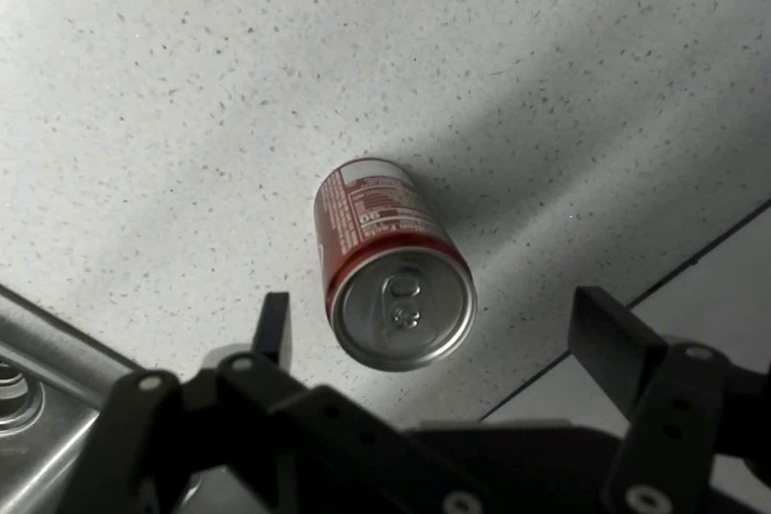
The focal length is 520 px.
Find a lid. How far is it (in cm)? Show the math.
Position in the image: (402, 313)
Edges: (338, 338), (470, 279)
Apparent size = sqrt((470 - 338)**2 + (338 - 279)**2) = 145 px
Real size ~ 5.2 cm
Depth = focal length * real size / apparent size = 520 * 5.2 / 145 = 18.6 cm
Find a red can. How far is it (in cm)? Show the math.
Position in the image: (396, 273)
Edges: (323, 281), (453, 244)
Apparent size = sqrt((453 - 323)**2 + (281 - 244)**2) = 135 px
Real size ~ 4.8 cm
Depth = focal length * real size / apparent size = 520 * 4.8 / 135 = 18.5 cm
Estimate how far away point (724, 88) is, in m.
0.26
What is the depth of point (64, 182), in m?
0.26
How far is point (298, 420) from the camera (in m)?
0.09
